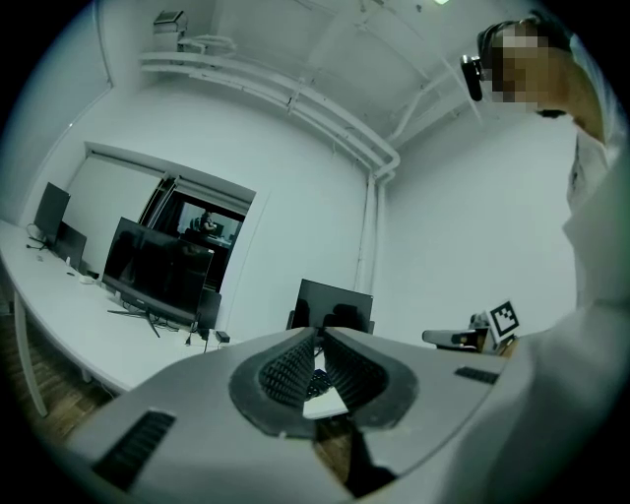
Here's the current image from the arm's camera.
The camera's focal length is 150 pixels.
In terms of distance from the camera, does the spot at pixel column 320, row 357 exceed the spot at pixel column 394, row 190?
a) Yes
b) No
b) No
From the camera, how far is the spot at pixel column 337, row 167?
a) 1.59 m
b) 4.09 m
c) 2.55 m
a) 1.59 m
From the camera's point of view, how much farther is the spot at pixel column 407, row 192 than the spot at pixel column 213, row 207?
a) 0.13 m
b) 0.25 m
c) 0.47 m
c) 0.47 m
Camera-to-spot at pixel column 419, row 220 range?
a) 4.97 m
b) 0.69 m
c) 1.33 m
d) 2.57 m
c) 1.33 m
